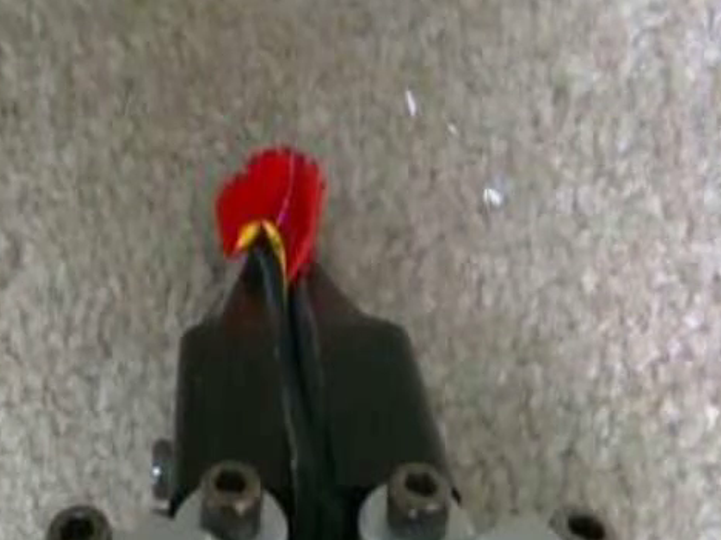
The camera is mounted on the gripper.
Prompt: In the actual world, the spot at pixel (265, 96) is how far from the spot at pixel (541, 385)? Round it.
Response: The 3D distance between the spot at pixel (265, 96) and the spot at pixel (541, 385) comes to 6 cm.

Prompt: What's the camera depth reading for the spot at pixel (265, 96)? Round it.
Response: From the viewpoint of this photo, the spot at pixel (265, 96) is 13 cm away.

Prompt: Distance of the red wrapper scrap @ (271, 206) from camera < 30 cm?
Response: Yes

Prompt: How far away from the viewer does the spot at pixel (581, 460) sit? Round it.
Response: Along the camera's viewing axis, the spot at pixel (581, 460) is 13 cm out.

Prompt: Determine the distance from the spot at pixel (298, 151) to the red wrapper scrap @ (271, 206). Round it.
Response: The 3D distance between the spot at pixel (298, 151) and the red wrapper scrap @ (271, 206) comes to 1 cm.

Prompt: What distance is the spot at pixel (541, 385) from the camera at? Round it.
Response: The spot at pixel (541, 385) appears at a camera distance of 13 cm.

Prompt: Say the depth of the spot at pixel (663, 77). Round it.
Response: In camera coordinates, the spot at pixel (663, 77) has a depth of 14 cm.

